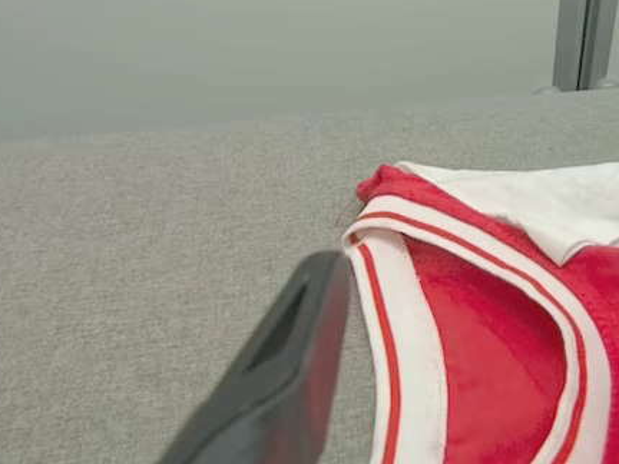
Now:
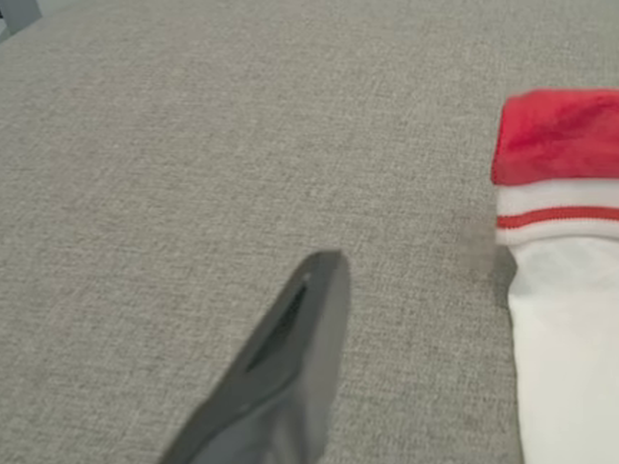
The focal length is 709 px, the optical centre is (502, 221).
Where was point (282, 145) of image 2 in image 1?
out of view
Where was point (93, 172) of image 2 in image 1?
out of view
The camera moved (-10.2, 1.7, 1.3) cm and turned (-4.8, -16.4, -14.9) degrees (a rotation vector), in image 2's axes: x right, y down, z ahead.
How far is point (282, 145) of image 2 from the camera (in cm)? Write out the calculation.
Match in image 1: out of view, so can't triangulate
Depth by eye ≈ 26.0 cm
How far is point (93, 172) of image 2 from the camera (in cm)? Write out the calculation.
Match in image 1: out of view, so can't triangulate
Depth by eye ≈ 24.8 cm
